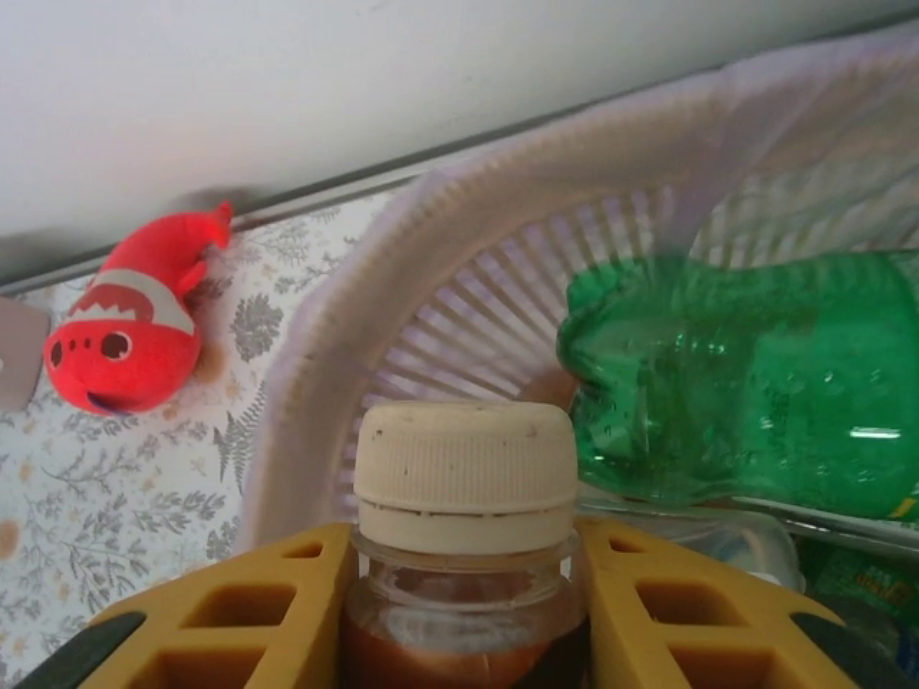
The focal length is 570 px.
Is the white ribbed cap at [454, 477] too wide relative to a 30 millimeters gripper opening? no
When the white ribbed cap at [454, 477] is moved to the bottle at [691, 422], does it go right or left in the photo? right
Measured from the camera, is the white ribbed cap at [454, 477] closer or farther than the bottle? closer
